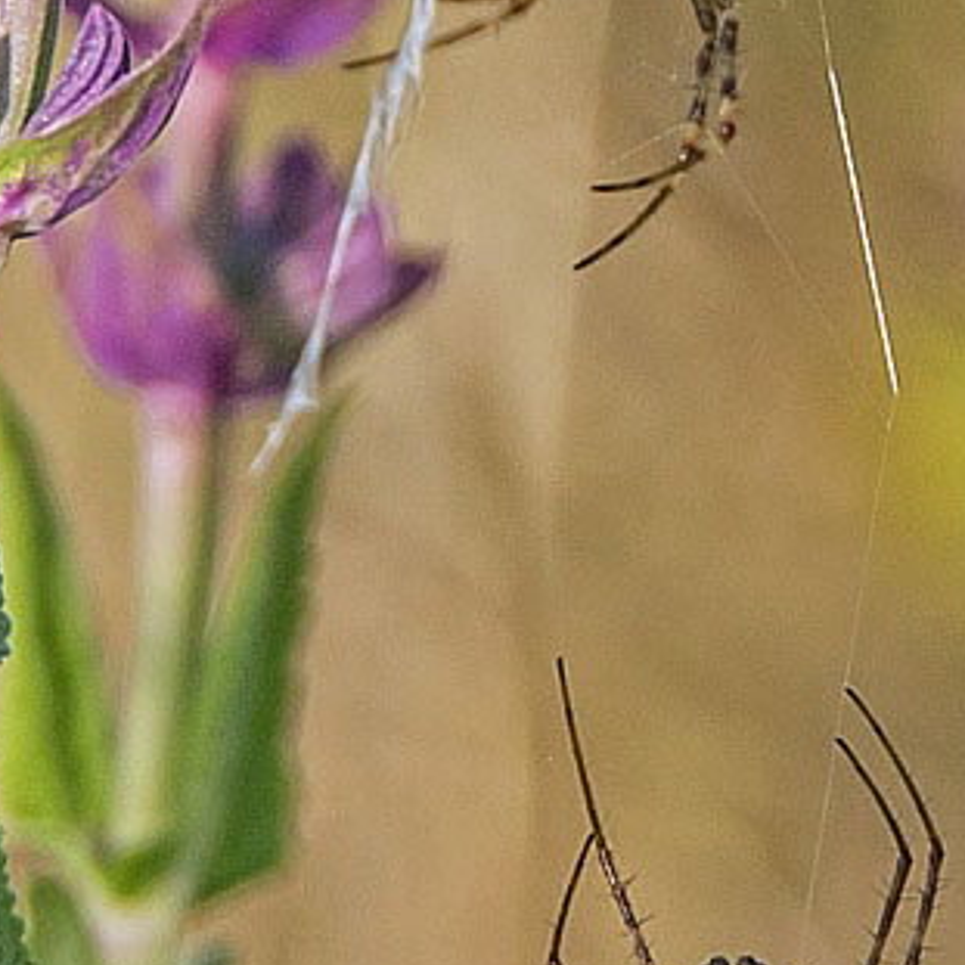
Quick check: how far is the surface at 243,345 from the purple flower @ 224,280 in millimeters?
3 millimetres

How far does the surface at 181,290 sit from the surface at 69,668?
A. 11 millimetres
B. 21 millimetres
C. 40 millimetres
B.

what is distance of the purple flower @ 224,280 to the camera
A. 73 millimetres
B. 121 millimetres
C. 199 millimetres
C.

